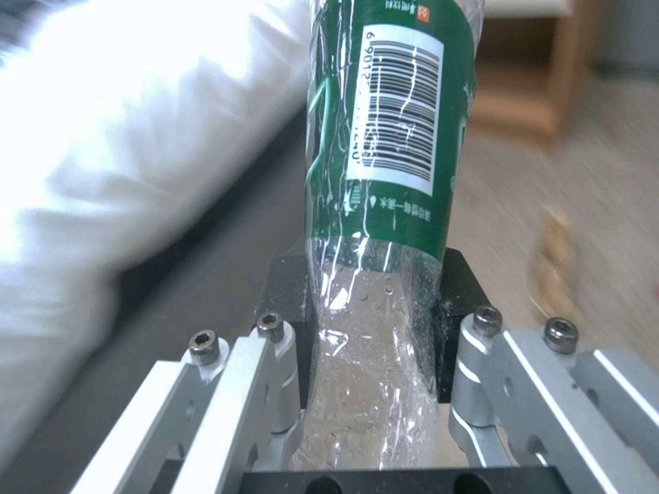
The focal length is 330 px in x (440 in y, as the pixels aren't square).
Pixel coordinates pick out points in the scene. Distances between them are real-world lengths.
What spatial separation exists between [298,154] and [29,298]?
389mm

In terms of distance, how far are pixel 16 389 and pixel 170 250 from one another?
21.8cm

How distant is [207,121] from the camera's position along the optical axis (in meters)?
0.46

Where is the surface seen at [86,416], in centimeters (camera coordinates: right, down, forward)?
(-35.4, 18.6, 48.4)

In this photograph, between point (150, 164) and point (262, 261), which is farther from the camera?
point (262, 261)

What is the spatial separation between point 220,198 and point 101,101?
0.17m

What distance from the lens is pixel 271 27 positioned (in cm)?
48.6

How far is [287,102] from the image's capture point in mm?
532

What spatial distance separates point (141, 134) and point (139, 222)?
3.38 inches

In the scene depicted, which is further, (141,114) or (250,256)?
(250,256)

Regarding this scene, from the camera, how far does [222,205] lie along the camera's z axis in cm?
50.7

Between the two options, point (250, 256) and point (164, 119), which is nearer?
point (164, 119)

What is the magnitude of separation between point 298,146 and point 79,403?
434mm

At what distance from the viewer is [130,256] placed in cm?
44.2

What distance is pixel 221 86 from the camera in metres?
0.46

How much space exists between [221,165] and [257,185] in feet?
0.22

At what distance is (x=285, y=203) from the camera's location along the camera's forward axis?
587 millimetres

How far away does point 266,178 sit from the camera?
546 millimetres

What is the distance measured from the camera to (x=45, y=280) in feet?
1.30

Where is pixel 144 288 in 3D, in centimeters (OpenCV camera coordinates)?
(-26.2, 4.5, 47.1)

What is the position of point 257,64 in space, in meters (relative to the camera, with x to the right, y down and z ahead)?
(-0.105, -0.199, 0.485)
